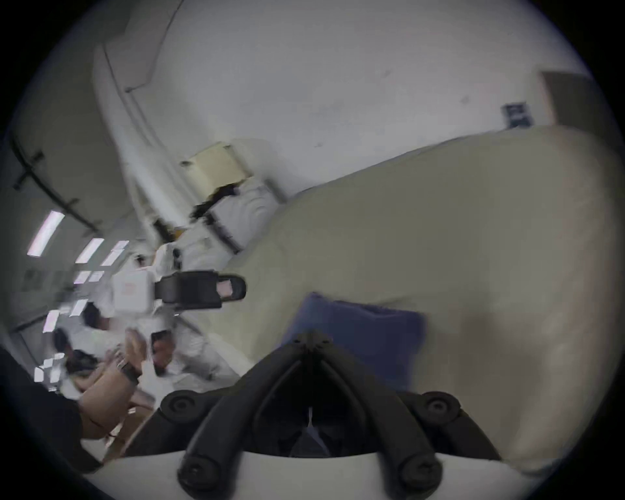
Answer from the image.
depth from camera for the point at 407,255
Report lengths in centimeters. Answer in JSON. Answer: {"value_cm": 34}
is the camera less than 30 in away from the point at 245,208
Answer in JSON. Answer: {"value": false}
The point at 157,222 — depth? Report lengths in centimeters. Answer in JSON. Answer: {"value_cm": 93}
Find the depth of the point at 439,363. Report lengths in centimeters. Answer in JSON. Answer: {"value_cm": 16}
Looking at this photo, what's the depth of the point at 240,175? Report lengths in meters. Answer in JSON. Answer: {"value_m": 1.53}
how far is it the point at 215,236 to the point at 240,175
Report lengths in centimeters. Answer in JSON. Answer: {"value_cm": 70}
